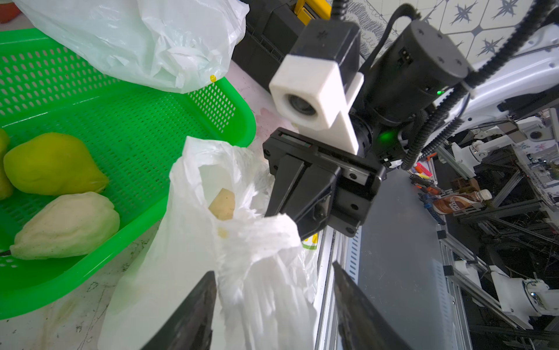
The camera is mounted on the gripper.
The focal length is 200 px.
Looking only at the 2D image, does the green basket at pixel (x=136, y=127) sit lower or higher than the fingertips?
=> higher
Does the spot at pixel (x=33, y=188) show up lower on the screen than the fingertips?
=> no
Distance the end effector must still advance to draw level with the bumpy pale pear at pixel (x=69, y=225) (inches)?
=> roughly 3.9 inches
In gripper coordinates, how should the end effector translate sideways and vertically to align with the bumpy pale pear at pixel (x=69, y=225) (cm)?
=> 22.0 centimetres to the left, 5.6 centimetres down
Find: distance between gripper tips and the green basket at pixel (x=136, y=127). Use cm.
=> roughly 37.1 centimetres
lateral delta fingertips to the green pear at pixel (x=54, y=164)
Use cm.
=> 25.1 centimetres to the left
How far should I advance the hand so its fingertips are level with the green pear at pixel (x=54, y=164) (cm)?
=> roughly 14.0 centimetres
